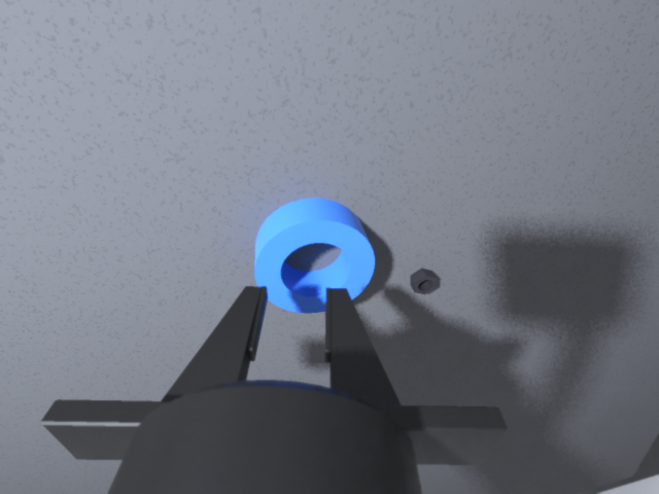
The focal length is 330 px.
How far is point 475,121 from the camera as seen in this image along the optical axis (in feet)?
0.461

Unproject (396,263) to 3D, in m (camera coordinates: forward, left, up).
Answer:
(0.182, -0.037, -0.009)

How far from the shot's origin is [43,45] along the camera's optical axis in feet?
0.340

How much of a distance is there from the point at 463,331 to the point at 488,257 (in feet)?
0.214

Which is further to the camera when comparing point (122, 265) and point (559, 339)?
point (559, 339)

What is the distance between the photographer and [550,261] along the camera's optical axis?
0.200 metres

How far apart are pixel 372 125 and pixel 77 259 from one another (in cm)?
14.2

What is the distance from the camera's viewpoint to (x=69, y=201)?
5.25 inches

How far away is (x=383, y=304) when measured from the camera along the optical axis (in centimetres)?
19.9

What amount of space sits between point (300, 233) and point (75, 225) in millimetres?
94

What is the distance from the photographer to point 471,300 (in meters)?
0.210

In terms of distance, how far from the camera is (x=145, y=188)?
0.135 meters

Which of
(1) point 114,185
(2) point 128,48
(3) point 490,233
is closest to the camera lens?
(2) point 128,48

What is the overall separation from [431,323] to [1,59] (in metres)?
0.231

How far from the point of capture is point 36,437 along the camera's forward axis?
0.734 ft

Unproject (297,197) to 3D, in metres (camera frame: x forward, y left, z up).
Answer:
(0.148, 0.014, 0.022)

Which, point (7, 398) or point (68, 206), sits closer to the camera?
point (68, 206)
